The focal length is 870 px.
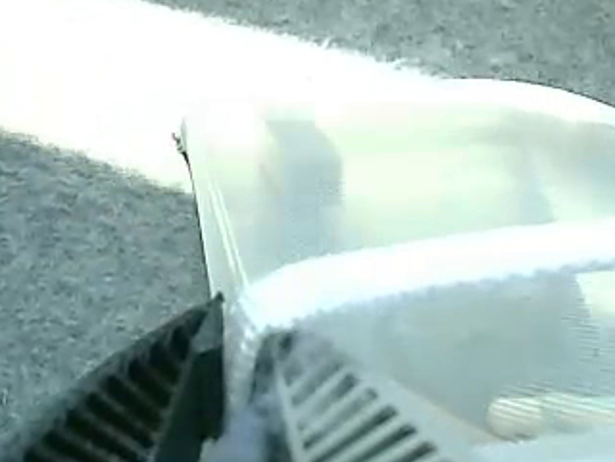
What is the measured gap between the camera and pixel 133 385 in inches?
4.54

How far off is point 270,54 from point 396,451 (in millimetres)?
237

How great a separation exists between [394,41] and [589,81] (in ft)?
0.243

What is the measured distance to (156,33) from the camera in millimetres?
316

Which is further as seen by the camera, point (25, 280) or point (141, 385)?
point (25, 280)

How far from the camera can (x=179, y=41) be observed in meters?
0.316

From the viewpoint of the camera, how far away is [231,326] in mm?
130

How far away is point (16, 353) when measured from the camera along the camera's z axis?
27.3cm

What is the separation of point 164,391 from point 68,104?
8.21 inches

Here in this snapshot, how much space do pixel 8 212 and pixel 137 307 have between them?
2.16 inches

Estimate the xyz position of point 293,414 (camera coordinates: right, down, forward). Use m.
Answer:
(-0.002, 0.023, 0.110)

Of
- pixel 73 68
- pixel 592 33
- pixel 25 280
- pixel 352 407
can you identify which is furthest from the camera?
pixel 592 33

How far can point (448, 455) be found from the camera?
9.8 cm

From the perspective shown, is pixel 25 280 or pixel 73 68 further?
pixel 73 68

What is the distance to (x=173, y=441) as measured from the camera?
109 mm

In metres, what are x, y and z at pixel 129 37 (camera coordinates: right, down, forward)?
(-0.065, -0.071, 0.314)

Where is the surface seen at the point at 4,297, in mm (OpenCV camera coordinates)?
(-98, 22, 278)

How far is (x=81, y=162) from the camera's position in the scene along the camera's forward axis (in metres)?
0.296

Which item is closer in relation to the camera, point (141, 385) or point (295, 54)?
point (141, 385)

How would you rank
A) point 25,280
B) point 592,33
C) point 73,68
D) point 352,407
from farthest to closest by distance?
point 592,33, point 73,68, point 25,280, point 352,407

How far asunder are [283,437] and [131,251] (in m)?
0.190

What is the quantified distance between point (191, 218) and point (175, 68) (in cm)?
5.8

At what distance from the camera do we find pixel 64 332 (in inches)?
10.89
